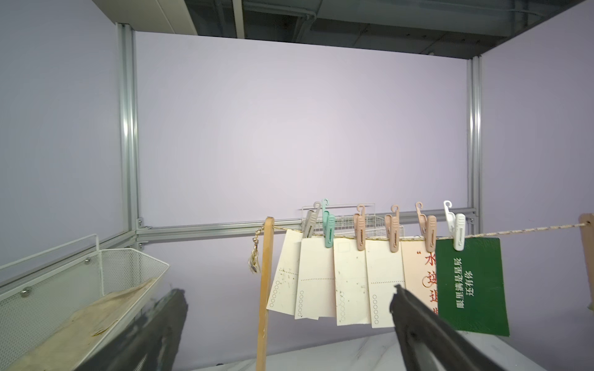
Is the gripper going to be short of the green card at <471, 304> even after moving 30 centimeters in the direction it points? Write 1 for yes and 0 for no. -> 0
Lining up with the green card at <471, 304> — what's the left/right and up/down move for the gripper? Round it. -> right by 29 centimeters, down by 23 centimeters
